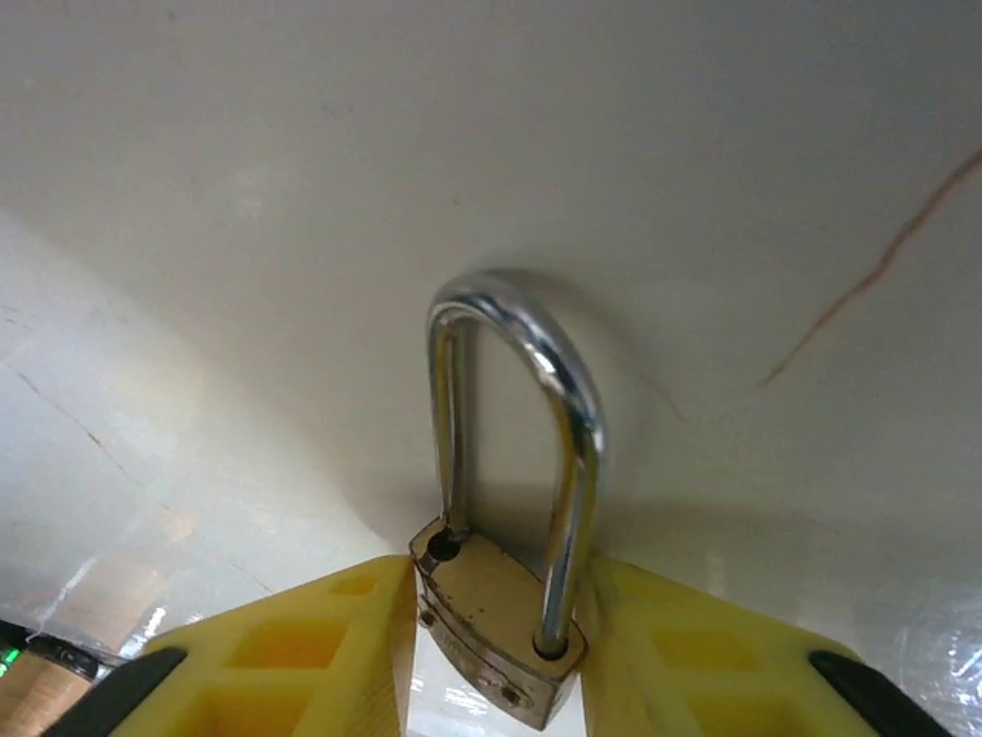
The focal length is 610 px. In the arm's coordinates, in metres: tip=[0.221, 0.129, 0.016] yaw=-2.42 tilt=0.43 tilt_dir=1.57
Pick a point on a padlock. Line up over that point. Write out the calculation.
Padlock: at (488, 616)
Going straight down, the gripper lands at: (496, 584)
Offset right in the picture ≈ 0.001 m
Offset up in the picture ≈ 0.006 m (as if seen from straight overhead; perspective puts the point's pixel below the landing spot)
Picture right, in the arm's axes = (cos(yaw), sin(yaw)) = (cos(-2.42), sin(-2.42)) = (-0.751, -0.661)
Picture up, in the arm's axes = (-sin(yaw), cos(yaw)) = (0.661, -0.751)
Move = offset right * picture right + offset up * picture up = 0.001 * (-0.751, -0.661) + 0.006 * (0.661, -0.751) = (0.003, -0.005) m
New position = tip + move = (0.221, 0.129) + (0.003, -0.005) = (0.224, 0.124) m
Distance to move = sqrt(0.003^2 + (-0.005)^2) = 0.006 m
Lined up to begin with (within 0.02 m)? 0.006 < 0.02, so yes
